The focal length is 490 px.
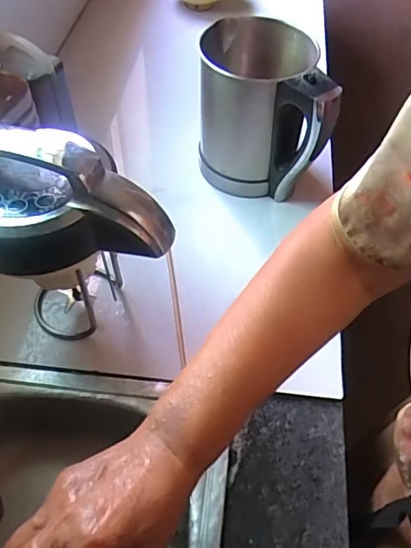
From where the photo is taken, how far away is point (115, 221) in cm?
45.7

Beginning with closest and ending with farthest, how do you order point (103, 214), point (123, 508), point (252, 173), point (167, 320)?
point (123, 508) → point (103, 214) → point (167, 320) → point (252, 173)

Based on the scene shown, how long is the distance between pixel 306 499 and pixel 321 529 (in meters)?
0.031

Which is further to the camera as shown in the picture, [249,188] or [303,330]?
[249,188]

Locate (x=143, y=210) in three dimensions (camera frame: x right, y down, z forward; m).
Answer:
(-0.062, -0.065, 0.492)

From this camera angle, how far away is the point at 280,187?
735mm

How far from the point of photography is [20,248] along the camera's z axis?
0.444 meters

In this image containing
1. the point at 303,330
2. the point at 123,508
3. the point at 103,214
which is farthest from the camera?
the point at 103,214

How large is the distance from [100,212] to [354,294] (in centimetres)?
23.7

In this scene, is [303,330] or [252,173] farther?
[252,173]

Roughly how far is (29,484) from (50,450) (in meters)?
0.049

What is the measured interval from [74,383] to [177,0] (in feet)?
3.117

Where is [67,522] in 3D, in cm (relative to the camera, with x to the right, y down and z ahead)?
(-8.3, 15.0, 30.3)

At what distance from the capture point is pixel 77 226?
45.0 cm

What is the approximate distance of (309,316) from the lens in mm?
356

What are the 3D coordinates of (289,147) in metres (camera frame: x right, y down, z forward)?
(0.125, -0.187, 0.709)

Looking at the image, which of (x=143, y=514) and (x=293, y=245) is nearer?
(x=143, y=514)

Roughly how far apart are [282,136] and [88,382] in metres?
0.423

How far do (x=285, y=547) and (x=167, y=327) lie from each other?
0.283 meters

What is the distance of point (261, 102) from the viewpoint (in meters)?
0.648

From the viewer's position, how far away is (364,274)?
35.7 cm

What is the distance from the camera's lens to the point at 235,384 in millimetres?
342

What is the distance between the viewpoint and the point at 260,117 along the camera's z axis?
671 millimetres
